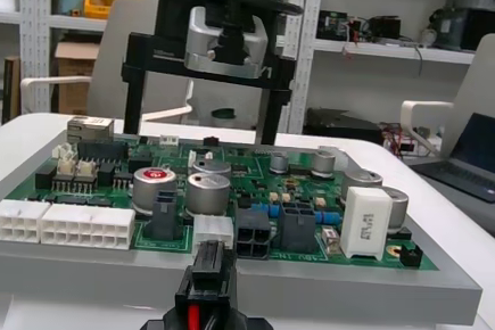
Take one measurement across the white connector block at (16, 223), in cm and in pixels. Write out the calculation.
Physical size ~ 1.5 cm
Edges: (15, 240), (19, 200)
Apparent size = sqrt((19 - 15)**2 + (240 - 200)**2) = 40 px
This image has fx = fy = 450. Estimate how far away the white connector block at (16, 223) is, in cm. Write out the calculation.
Depth = focal length * physical size / apparent size = 450 * 1.5 / 40 = 16.9 cm
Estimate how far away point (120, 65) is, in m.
1.437
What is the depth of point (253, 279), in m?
0.149
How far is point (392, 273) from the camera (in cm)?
15.7
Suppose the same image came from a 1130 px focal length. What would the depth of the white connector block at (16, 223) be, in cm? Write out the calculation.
Depth = focal length * physical size / apparent size = 1130 * 1.5 / 40 = 42.4 cm
